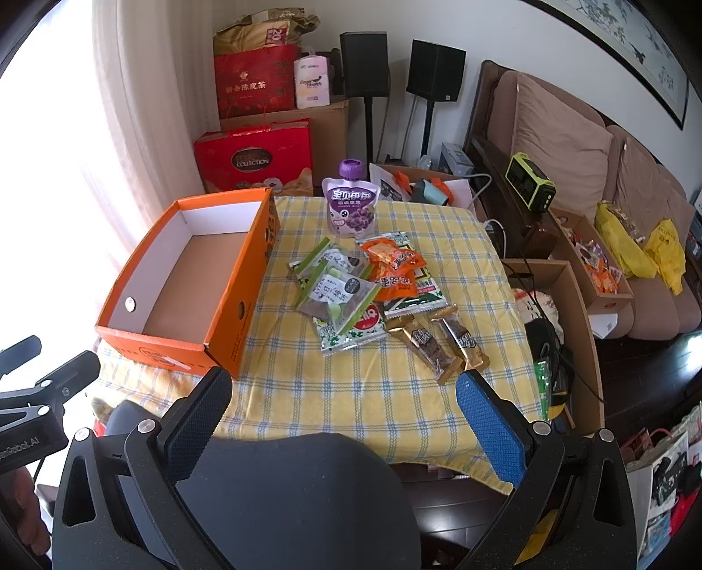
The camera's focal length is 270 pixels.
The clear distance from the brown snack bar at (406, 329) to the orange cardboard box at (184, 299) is 14.6 cm.
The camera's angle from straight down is 40 deg.
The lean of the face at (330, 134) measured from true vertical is 1 deg.
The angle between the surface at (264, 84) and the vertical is 1 deg.
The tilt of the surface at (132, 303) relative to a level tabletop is 77 deg.
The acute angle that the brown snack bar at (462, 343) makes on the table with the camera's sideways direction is 70 deg.
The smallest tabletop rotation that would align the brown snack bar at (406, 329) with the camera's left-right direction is 51 deg.
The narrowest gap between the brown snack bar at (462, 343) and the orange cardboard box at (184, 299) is 19.9 cm.
